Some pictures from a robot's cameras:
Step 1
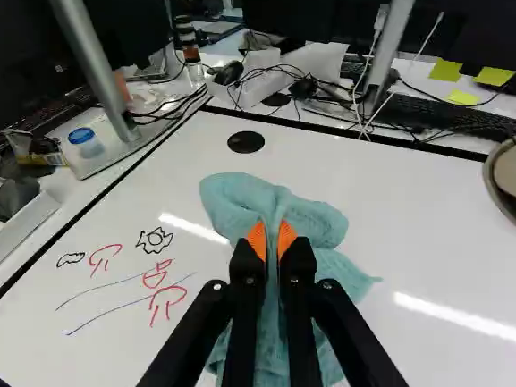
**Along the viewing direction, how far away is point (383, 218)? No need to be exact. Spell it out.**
Fourteen inches

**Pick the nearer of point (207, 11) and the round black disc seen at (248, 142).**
The round black disc seen at (248, 142)

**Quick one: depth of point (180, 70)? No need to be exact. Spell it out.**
Thirty-four inches

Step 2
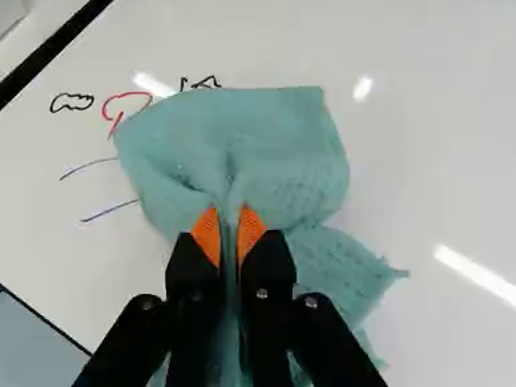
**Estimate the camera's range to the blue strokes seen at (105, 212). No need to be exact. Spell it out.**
Nine inches

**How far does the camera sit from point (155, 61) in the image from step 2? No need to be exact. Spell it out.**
Eleven inches

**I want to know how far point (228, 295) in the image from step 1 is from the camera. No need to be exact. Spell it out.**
Five inches

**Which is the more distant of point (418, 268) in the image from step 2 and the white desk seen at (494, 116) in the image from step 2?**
The white desk seen at (494, 116) in the image from step 2

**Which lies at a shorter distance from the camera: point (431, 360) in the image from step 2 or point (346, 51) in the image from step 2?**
Point (431, 360) in the image from step 2

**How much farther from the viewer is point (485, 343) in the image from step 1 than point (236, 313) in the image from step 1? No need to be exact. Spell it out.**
Five inches

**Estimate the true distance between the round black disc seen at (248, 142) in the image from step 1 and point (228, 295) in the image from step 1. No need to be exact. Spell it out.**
Seventeen inches

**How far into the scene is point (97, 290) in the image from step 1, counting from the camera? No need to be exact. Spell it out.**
Twelve inches

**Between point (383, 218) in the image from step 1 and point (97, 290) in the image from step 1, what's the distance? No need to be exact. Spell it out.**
Eighteen inches

